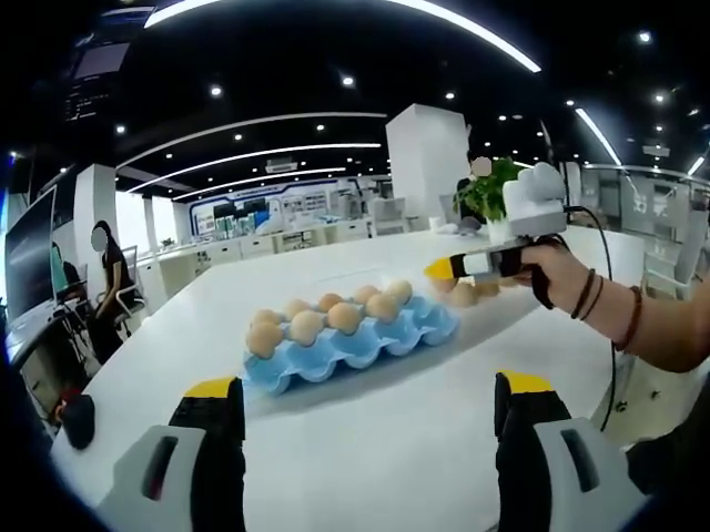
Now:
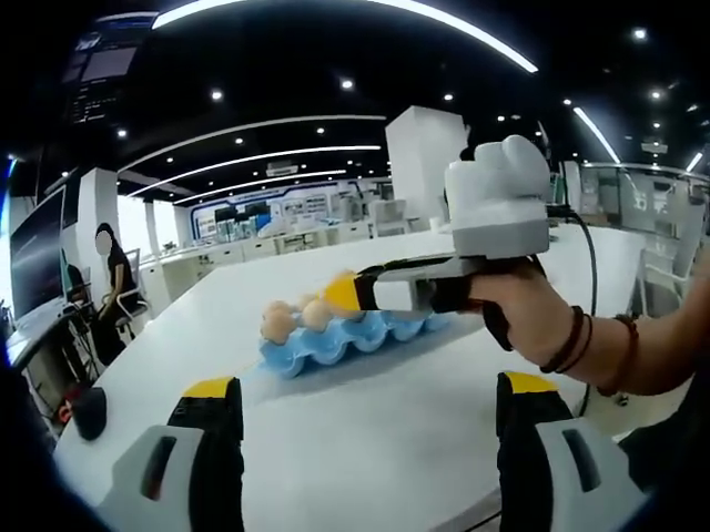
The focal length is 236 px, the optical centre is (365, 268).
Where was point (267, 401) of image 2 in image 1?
[255, 420]
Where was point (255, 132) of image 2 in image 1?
[255, 128]
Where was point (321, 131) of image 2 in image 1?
[320, 128]
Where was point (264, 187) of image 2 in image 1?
[263, 184]
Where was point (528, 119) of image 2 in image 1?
[530, 119]
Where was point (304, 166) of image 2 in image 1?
[304, 163]
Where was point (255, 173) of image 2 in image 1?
[255, 170]
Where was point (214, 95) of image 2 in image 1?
[213, 92]
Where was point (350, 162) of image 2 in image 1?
[349, 159]
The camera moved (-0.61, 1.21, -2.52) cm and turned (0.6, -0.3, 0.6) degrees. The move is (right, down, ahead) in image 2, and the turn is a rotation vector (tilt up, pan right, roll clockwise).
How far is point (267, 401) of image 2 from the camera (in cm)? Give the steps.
In image 1: (255, 420)
Lens distortion: too large to triangulate
Depth by eye ≈ 19.0 cm
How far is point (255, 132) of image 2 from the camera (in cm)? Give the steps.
In image 1: (255, 128)
Lens distortion: too large to triangulate
Depth by eye ≈ 373.3 cm
